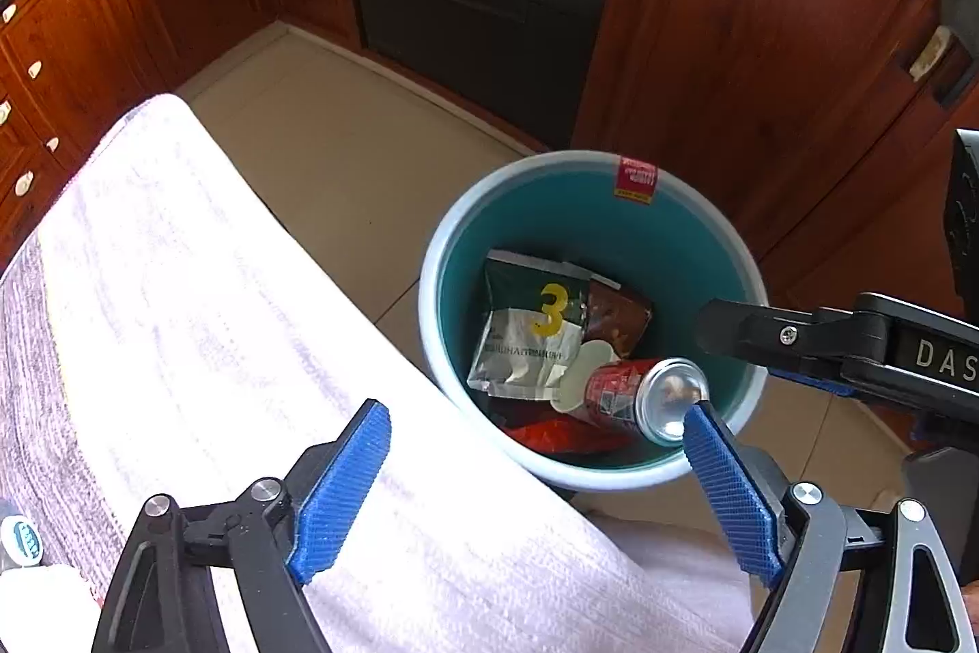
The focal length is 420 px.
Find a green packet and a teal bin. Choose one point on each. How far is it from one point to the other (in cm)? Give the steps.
Green packet: at (536, 319), depth ≈ 36.4 cm
Teal bin: at (673, 248), depth ≈ 33.5 cm
Offset in the image plane ≈ 12.8 cm
Depth offset = 36.4 - 33.5 = 2.9 cm
Total distance = sqrt(offset in the image plane^2 + depth offset^2) = sqrt(12.8^2 + 2.9^2) = 13.1 cm
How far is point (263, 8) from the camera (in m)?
0.848
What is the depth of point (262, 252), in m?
0.182
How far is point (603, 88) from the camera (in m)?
0.545
